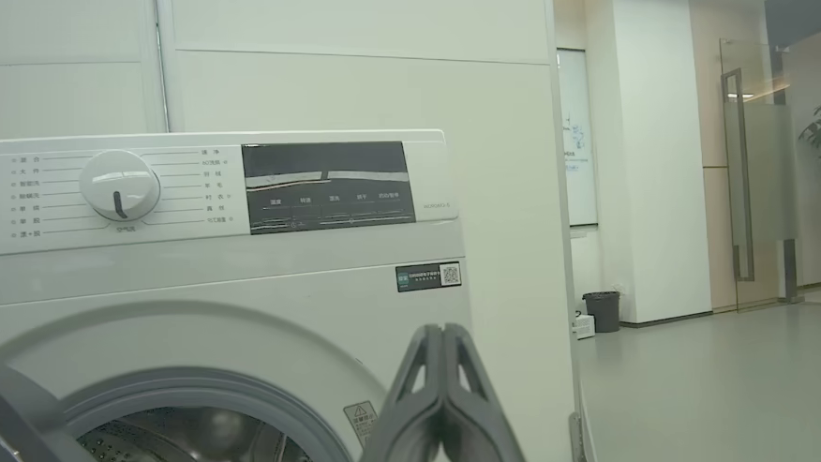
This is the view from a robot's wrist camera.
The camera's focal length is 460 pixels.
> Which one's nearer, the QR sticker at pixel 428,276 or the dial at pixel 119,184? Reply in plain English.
Checking the QR sticker at pixel 428,276 against the dial at pixel 119,184, the one with less depth is the dial.
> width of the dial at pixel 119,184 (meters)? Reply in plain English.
For the dial at pixel 119,184, the width is 0.051 m.
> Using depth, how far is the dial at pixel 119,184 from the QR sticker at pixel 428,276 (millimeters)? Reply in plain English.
The segment joining the dial at pixel 119,184 and the QR sticker at pixel 428,276 has a length of 240 mm.
